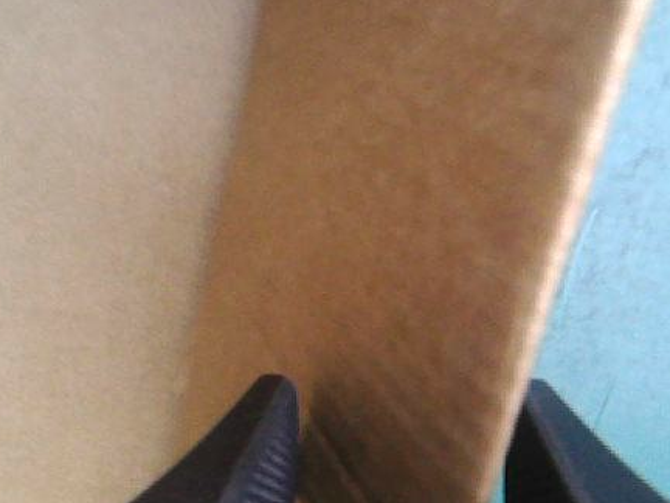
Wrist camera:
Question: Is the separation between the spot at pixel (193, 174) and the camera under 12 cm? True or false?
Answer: False.

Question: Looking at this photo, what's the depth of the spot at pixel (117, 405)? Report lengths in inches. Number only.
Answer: 8.1

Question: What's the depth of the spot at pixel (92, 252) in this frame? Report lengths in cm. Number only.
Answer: 19.8

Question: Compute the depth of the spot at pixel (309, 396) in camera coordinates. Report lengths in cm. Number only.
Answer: 13.9

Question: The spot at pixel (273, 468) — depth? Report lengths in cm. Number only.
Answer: 10.2

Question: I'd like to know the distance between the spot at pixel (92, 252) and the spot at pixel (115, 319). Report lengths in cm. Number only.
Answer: 1.8

